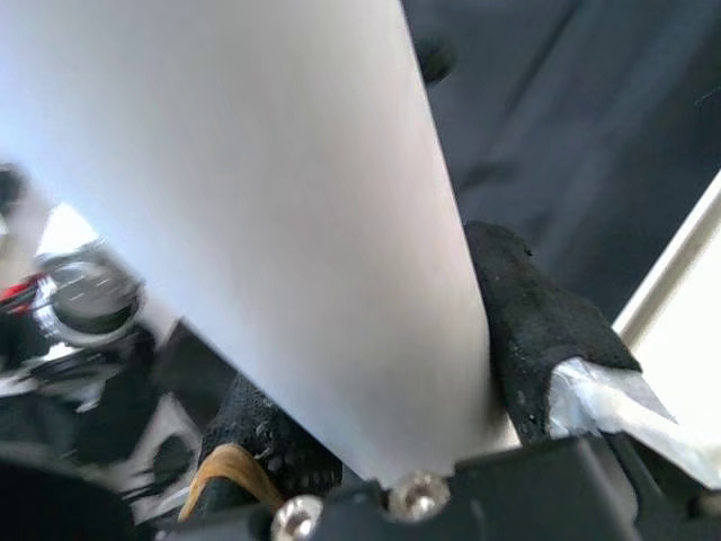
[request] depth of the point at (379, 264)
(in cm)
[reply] approx. 6 cm
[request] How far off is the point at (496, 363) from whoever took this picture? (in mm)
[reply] approx. 67 mm
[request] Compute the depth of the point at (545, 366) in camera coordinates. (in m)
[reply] approx. 0.06 m
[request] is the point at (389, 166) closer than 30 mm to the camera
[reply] no
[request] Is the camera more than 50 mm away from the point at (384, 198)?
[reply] yes
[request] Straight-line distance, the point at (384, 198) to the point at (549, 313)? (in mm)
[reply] approx. 27 mm
